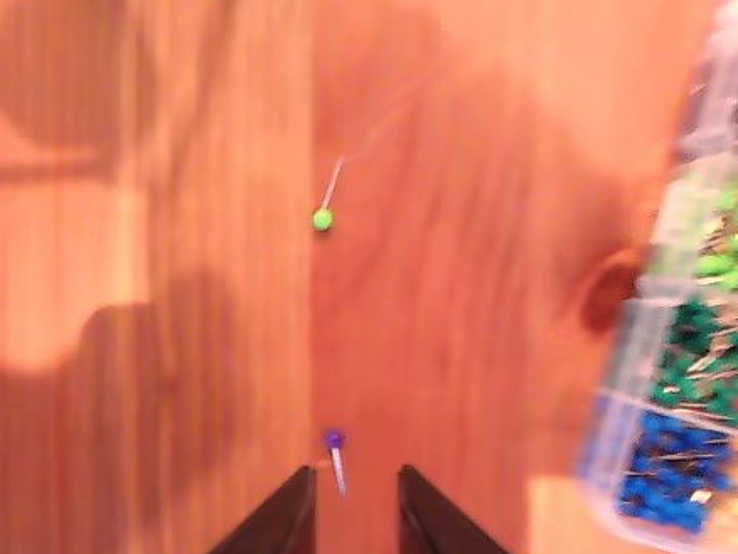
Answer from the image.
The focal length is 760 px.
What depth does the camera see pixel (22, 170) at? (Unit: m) 0.151 metres
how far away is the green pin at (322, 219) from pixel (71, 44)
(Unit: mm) 60 millimetres
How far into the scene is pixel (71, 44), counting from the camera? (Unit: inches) 6.0 inches
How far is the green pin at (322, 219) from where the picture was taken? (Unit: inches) 6.2 inches
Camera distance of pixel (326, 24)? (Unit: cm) 15.9 centimetres
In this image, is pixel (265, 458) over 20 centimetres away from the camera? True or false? false
